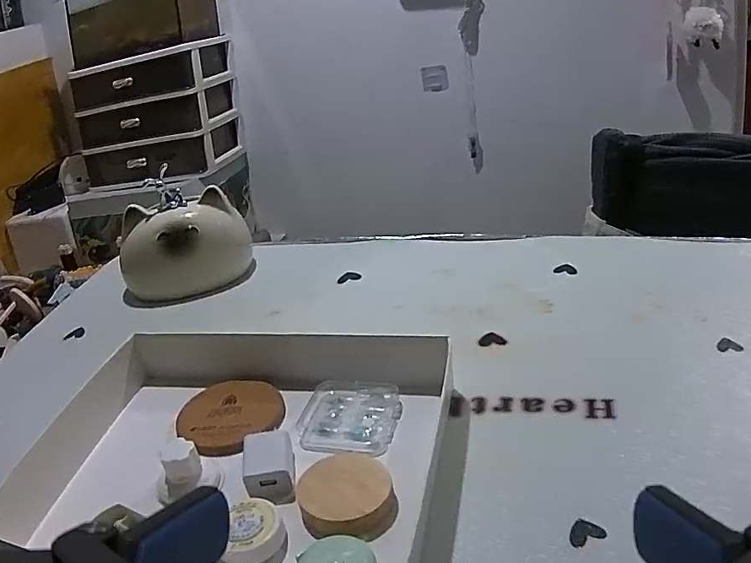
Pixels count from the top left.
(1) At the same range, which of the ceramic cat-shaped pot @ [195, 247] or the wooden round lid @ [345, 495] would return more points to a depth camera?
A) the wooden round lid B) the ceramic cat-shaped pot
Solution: B
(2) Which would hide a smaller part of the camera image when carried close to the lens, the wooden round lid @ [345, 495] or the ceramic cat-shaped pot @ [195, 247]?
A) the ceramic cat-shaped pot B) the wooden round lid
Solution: B
